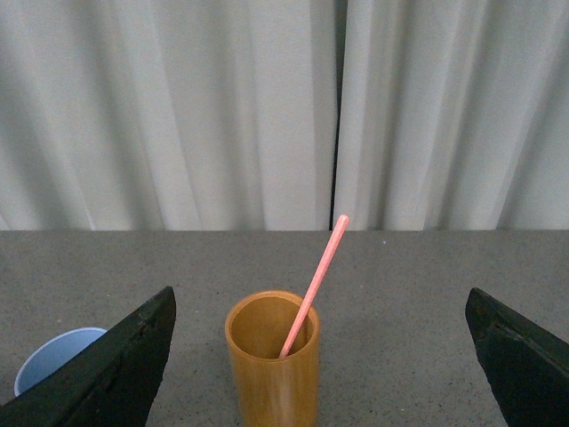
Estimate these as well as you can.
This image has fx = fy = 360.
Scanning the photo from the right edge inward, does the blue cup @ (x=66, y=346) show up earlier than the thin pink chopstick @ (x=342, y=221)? no
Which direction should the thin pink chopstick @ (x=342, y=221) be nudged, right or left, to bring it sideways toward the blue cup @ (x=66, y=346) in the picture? left
